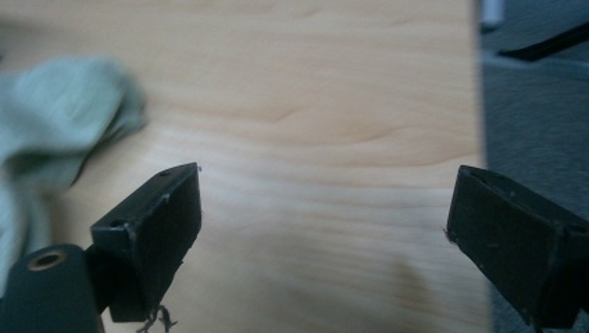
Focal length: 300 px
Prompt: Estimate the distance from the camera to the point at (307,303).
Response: 11 cm

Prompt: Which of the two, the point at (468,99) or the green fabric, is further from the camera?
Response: The point at (468,99)

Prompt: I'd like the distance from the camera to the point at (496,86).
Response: 106 cm

